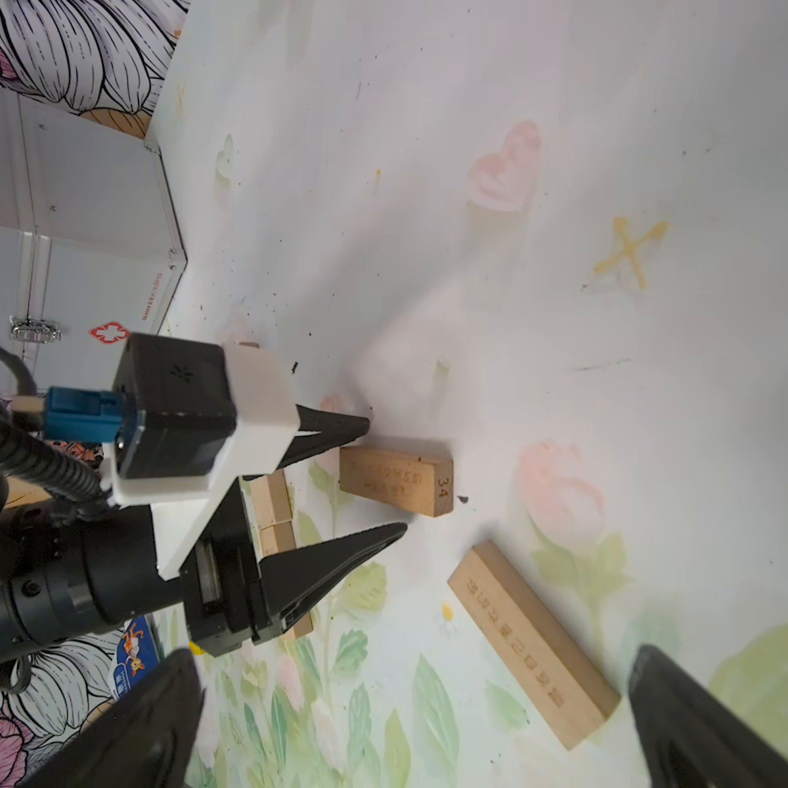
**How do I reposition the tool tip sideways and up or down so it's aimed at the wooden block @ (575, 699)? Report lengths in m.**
You'd go 0.061 m to the right and 0.077 m down.

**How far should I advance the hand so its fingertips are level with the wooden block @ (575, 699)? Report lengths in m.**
The wooden block @ (575, 699): 0.042 m.

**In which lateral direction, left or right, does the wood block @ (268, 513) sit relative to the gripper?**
Left, as far as I can tell.

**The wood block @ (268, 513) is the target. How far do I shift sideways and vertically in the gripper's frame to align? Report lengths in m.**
Aligning the claw with the wood block @ (268, 513) in gripper coordinates takes 0.108 m to the left and 0.120 m down.

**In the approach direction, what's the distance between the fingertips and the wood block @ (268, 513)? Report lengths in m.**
Looks like 0.197 m.

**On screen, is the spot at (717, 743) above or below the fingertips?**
The spot at (717, 743) appears below the fingertips in the frame.

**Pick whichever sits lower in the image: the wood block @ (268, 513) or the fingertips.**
In the image, the fingertips appear lower than the wood block @ (268, 513).

